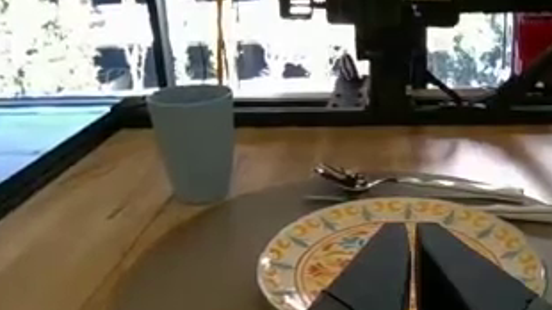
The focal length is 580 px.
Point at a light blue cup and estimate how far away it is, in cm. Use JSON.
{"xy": [189, 109], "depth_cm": 52.4}
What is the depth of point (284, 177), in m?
0.628
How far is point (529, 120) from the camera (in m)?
0.788
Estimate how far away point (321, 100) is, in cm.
85.4
